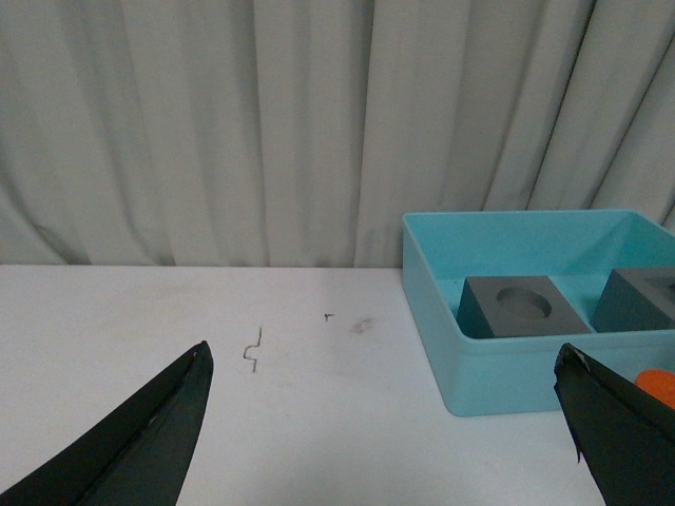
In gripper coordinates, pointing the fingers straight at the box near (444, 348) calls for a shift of 0.089 metres to the right and 0.193 metres down.
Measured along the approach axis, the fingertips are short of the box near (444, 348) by 0.214 metres.
